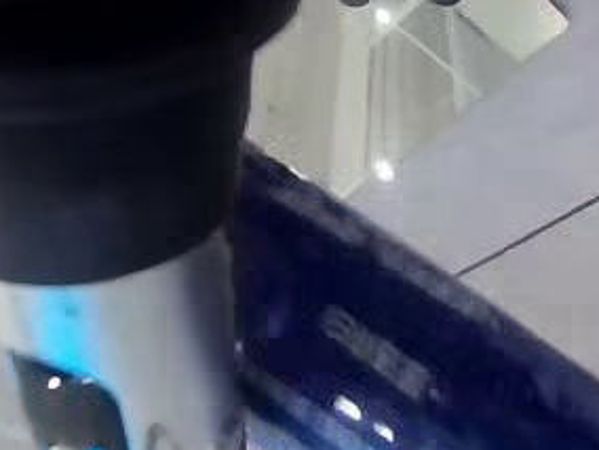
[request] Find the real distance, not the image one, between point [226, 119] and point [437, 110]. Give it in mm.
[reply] 538 millimetres.
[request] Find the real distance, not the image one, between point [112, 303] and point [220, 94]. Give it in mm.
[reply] 25 millimetres.
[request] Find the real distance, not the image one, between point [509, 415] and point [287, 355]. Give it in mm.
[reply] 37 millimetres.
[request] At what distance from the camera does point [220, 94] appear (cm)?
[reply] 5.8 centimetres.
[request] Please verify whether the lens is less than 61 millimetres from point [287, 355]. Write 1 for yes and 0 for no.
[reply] 0
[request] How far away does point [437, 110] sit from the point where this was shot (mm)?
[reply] 574 millimetres.
